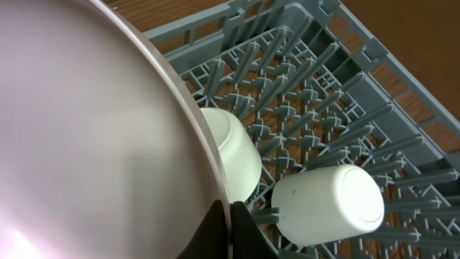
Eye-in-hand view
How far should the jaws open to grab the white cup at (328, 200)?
approx. 64 millimetres

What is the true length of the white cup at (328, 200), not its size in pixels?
approx. 95 millimetres

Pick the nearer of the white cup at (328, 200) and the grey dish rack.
the white cup

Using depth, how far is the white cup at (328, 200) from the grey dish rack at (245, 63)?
approx. 192 millimetres

